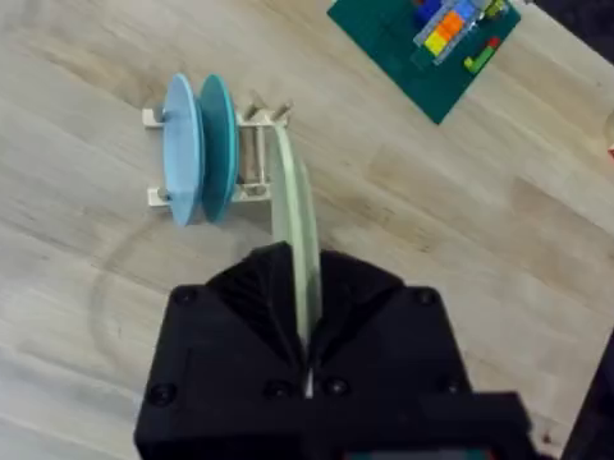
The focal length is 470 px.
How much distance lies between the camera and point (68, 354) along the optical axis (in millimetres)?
398

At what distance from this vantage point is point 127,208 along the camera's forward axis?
406 mm

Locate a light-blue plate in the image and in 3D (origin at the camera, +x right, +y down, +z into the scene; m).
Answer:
(178,147), at (-0.097, -0.062, 0.351)

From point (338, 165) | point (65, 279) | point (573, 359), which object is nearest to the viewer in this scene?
point (65, 279)

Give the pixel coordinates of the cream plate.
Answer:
(293, 217)

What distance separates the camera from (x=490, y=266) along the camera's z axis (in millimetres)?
517

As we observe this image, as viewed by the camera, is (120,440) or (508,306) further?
(508,306)

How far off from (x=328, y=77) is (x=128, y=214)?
0.23 metres

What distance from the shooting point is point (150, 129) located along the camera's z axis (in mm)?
408

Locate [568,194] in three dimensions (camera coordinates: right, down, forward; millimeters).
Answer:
(302, -41, 543)

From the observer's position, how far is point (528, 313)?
53.4 cm

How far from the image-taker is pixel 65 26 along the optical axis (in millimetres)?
385

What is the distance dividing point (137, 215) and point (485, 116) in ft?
1.22

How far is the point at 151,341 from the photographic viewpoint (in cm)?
41.7

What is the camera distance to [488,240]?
51.4 centimetres

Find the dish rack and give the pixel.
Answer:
(251, 153)

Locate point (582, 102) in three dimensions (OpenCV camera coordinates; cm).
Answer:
(31.9, -14.8, 54.3)

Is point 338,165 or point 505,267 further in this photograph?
point 505,267

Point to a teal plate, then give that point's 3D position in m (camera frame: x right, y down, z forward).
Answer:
[220,143], at (-0.061, -0.061, 0.326)

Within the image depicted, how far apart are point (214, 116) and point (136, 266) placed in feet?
0.53

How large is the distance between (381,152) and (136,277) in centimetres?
26.3
